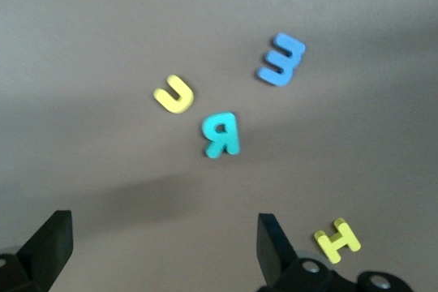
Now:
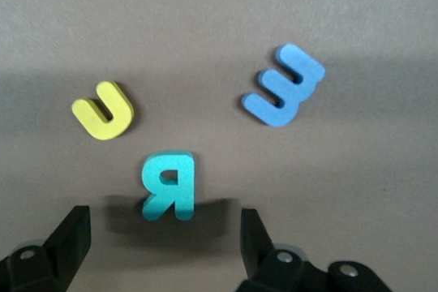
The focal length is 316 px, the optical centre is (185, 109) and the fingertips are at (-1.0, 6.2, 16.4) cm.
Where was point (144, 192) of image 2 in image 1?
[206, 141]
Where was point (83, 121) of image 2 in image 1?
[162, 102]
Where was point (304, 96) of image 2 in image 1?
[295, 64]
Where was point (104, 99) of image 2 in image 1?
[173, 86]
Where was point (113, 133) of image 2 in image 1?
[183, 107]
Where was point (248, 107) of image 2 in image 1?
[262, 76]
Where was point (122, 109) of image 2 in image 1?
[185, 91]
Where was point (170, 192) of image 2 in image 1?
[222, 138]
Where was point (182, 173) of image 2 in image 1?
[228, 125]
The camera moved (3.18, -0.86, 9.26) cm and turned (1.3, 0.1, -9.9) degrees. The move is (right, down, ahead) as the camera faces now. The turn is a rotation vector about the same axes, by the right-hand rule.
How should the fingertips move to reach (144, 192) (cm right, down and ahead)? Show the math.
In image 1: (206, 141)
Lens distortion: small
Corrected for the turn = (206, 141) rotated by (-1.3, -0.1, 9.9) degrees = (199, 151)
Shift in x = 199 - 144 = 55 px
Pixels from centre = 199 - 185 = 14 px
Depth = (focal length · move right - pixels from centre · move ahead) / shift = (316 · 3.18 - 14 · 9.26) / 55 = (1004.88 - 129.64) / 55 = 875.24 / 55 = 15.9 cm
Right of the camera = (x - centre x) · depth / focal length = (144 - 185) · 15.9 / 316 = -2.1 cm
Down from the camera = (y - centre y) · depth / focal length = (192 - 109) · 15.9 / 316 = 4.2 cm
Offset = (right, down, depth) - fingertips = (-2.1, 4.2, 15.9) - (-1.0, 6.2, 16.4) = (-1.1, -2.0, -0.5) cm
Between the fingers? no
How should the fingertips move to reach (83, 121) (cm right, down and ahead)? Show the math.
In image 1: (162, 102)
Lens distortion: small
Corrected for the turn = (162, 102) rotated by (-1.3, -0.1, 9.9) degrees = (162, 105)
Shift in x = 162 - 83 = 79 px
Pixels from centre = 162 - 185 = -23 px
Depth = (focal length · move right - pixels from centre · move ahead) / shift = (316 · 3.18 - (-23) · 9.26) / 79 = (1004.88 - (-212.98)) / 79 = 1217.86 / 79 = 15.4 cm
Right of the camera = (x - centre x) · depth / focal length = (83 - 185) · 15.4 / 316 = -5.0 cm
Down from the camera = (y - centre y) · depth / focal length = (121 - 109) · 15.4 / 316 = 0.6 cm
Offset = (right, down, depth) - fingertips = (-5.0, 0.6, 15.4) - (-1.0, 6.2, 16.4) = (-4.0, -5.6, -1.0) cm
Between the fingers? no
